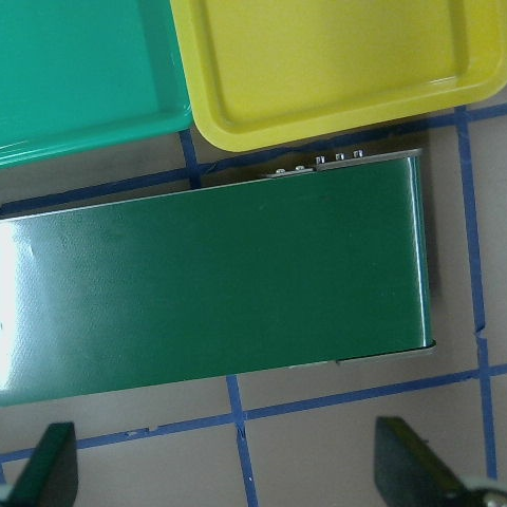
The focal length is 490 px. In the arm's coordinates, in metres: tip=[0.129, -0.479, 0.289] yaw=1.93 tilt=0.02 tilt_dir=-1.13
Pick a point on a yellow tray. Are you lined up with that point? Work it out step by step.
Yellow tray: pixel (281, 71)
Spot straight below the gripper: (206, 295)
Offset right in the image ≈ 0.069 m
Offset up in the image ≈ 0.180 m
Image right, in the arm's axes = (cos(yaw), sin(yaw)) = (cos(1.93), sin(1.93)) = (-0.352, 0.936)
Image up, in the arm's axes = (-sin(yaw), cos(yaw)) = (-0.936, -0.352)
Move = offset right · image right + offset up · image up = 0.069 · (-0.352, 0.936) + 0.180 · (-0.936, -0.352) = (-0.193, 0.001) m
New position = tip + move = (0.129, -0.479) + (-0.193, 0.001) = (-0.064, -0.478) m
Distance to move = √((-0.193)² + 0.001²) = 0.193 m
Lined up (within 0.02 m)? 0.193 ≥ 0.02, so no
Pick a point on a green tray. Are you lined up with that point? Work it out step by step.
Green tray: pixel (1, 83)
Spot straight below the gripper: (206, 295)
Offset right in the image ≈ -0.172 m
Offset up in the image ≈ 0.178 m
Image right, in the arm's axes = (cos(yaw), sin(yaw)) = (cos(1.93), sin(1.93)) = (-0.352, 0.936)
Image up, in the arm's axes = (-sin(yaw), cos(yaw)) = (-0.936, -0.352)
Move = offset right · image right + offset up · image up = -0.172 · (-0.352, 0.936) + 0.178 · (-0.936, -0.352) = (-0.106, -0.224) m
New position = tip + move = (0.129, -0.479) + (-0.106, -0.224) = (0.023, -0.703) m
Distance to move = √((-0.106)² + (-0.224)²) = 0.248 m
Lined up (within 0.02 m)? 0.248 ≥ 0.02, so no
